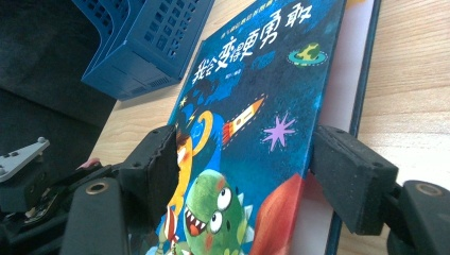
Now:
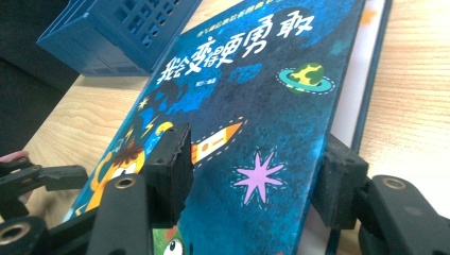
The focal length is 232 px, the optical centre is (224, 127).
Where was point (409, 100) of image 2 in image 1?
[383, 34]
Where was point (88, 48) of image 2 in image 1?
[126, 71]
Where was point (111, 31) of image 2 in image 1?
[145, 51]
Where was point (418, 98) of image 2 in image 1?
[389, 30]
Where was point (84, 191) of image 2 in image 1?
hidden
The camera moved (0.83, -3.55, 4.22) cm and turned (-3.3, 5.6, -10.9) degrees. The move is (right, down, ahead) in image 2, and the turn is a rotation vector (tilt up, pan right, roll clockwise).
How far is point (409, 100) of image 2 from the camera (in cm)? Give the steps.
In image 1: (383, 34)
Lens distortion: small
Without the rotation = (383, 34) rotated by (3.3, -5.6, 10.9) degrees = (369, 53)
Parallax in y = 53 - 100 = -47 px
Pixels from centre = 53 - 127 = -74 px
Depth = (focal length * move down - pixels from centre * move ahead) / parallax = (232 * (-3.55) - (-74) * 4.22) / (-47) = (-823.6 - (-312.28)) / (-47) = -511.32 / (-47) = 10.9 cm
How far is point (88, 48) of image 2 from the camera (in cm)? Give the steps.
In image 1: (126, 71)
Lens distortion: small
Without the rotation = (126, 71) rotated by (3.3, -5.6, 10.9) degrees = (111, 33)
Parallax in x = 111 - 88 = 23 px
Pixels from centre = 111 - 224 = -113 px
Depth = (focal length * move right - pixels from centre * move ahead) / parallax = (232 * 0.83 - (-113) * 4.22) / 23 = (192.56 - (-476.86)) / 23 = 669.42 / 23 = 29.1 cm
